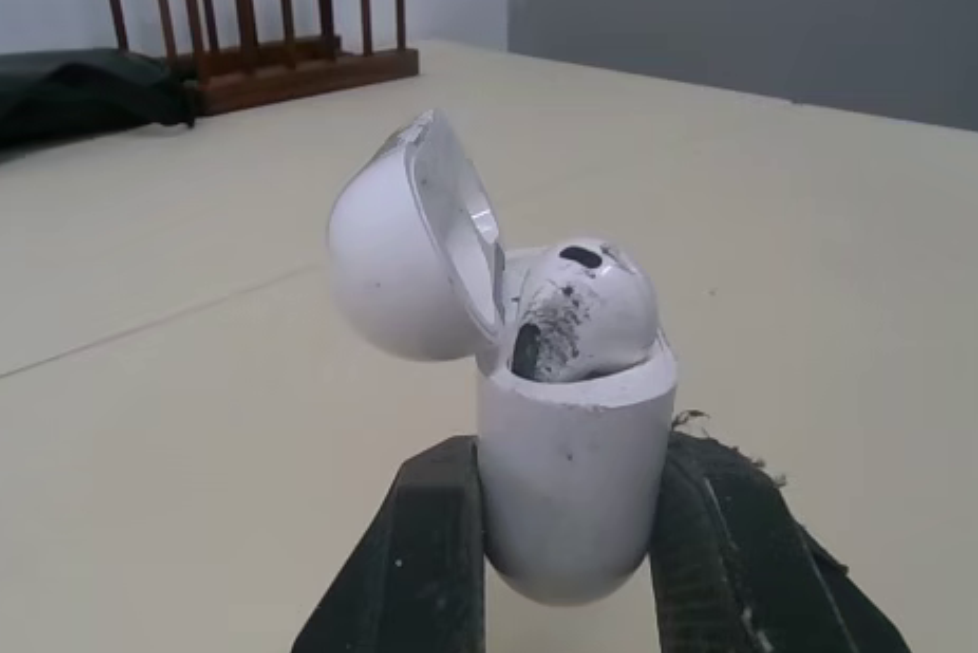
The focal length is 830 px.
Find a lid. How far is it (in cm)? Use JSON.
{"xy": [417, 252], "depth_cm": 7.2}
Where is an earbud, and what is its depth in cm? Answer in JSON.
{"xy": [586, 326], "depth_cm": 7.7}
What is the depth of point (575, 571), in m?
0.084
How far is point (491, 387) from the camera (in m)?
0.079
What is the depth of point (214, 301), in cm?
30.6
